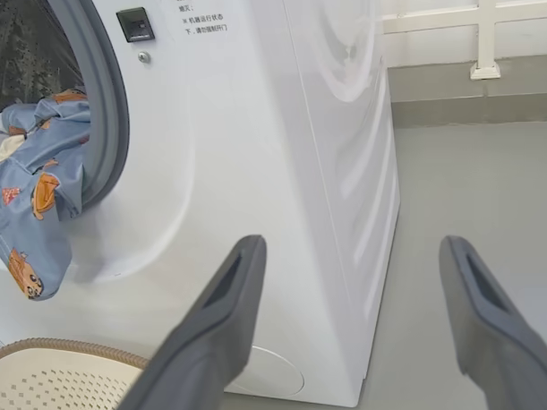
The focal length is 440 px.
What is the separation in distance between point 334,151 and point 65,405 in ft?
1.576

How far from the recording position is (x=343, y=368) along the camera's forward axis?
17.69 inches

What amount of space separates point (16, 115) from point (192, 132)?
27.3 cm

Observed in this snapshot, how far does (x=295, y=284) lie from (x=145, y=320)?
203 mm

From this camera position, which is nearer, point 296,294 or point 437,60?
point 296,294

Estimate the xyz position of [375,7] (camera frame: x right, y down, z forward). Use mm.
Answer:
(133, -260, 550)

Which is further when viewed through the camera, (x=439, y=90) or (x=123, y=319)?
(x=439, y=90)

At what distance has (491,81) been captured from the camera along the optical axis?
0.932 m

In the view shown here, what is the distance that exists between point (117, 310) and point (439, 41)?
0.908m

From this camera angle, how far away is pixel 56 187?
397 mm

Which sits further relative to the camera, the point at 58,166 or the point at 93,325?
the point at 93,325

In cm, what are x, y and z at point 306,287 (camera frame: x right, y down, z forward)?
(2.9, 7.1, 38.4)

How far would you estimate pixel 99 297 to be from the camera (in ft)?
1.647

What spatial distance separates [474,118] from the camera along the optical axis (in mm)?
926

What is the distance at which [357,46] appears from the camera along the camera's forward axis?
17.90 inches

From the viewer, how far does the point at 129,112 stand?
0.355 meters

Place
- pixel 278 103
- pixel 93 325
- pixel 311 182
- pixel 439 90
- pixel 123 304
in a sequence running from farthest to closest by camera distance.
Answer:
pixel 439 90 > pixel 93 325 > pixel 123 304 > pixel 311 182 > pixel 278 103

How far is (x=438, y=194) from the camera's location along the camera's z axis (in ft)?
2.540

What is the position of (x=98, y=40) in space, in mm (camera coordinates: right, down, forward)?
(-123, -117, 322)

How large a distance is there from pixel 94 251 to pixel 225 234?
0.175 meters

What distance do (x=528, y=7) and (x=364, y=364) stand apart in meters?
0.803

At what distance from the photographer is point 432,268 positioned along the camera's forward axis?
2.118ft

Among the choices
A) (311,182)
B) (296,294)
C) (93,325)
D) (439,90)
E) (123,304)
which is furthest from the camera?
(439,90)
